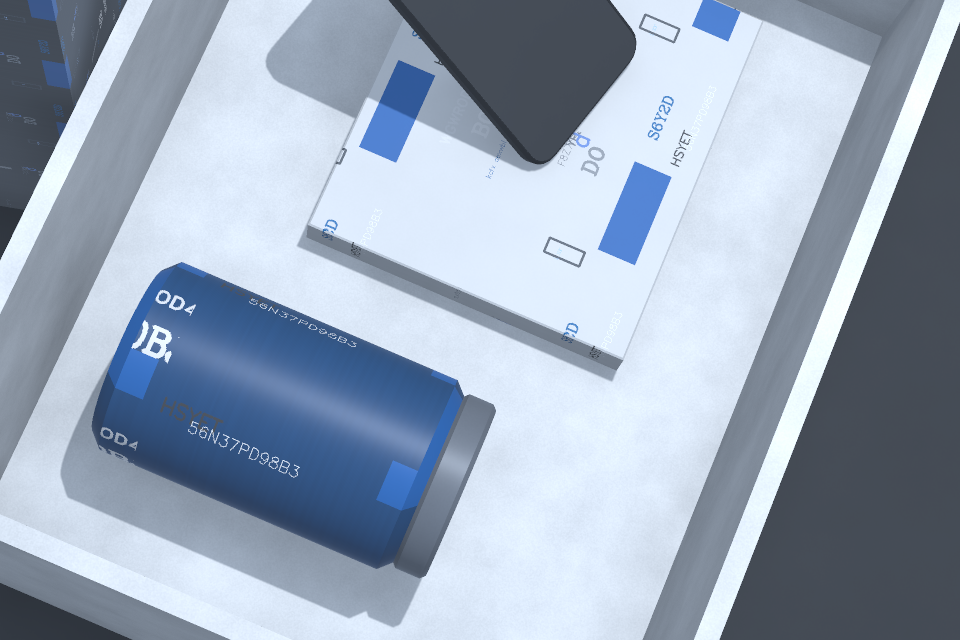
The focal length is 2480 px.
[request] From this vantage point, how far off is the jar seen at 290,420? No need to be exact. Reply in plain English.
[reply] Relative to the camera, the jar seen at 290,420 sits at a depth of 1.00 m.
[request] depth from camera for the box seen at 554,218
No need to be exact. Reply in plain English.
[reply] The camera sees the box seen at 554,218 at a depth of 1.10 m.
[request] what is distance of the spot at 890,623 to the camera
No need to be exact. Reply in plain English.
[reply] Relative to the camera, the spot at 890,623 sits at a depth of 1.09 m.
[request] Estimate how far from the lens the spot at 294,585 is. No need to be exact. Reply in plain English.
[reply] In camera coordinates, the spot at 294,585 has a depth of 1.07 m.
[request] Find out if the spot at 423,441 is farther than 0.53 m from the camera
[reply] Yes.
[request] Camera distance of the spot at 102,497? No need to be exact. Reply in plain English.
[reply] The camera is separated from the spot at 102,497 by 1.07 m.
